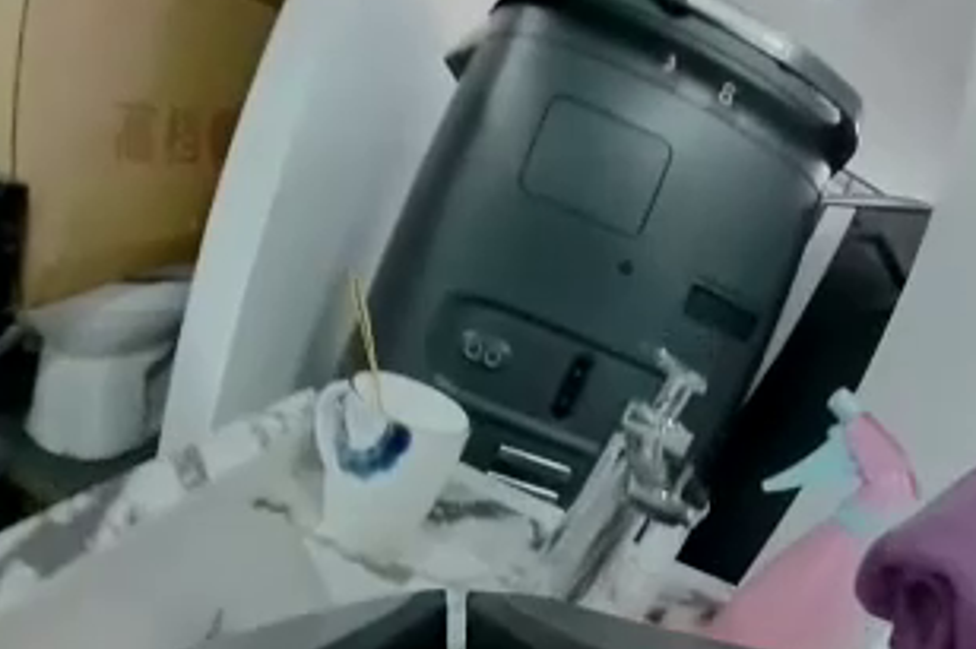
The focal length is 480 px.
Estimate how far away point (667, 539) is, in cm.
25.7
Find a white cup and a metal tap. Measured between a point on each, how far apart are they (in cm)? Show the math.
White cup: pixel (391, 463), depth ≈ 24.8 cm
Metal tap: pixel (638, 489), depth ≈ 24.6 cm
Offset in the image plane ≈ 13.4 cm
Depth offset = 24.8 - 24.6 = 0.2 cm
Total distance = √(offset in the image plane² + depth offset²) = √(13.4² + 0.2²) = 13.4 cm
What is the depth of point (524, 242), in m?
0.544
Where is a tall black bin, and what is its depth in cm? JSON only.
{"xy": [638, 150], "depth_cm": 51.1}
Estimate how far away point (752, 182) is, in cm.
51.9
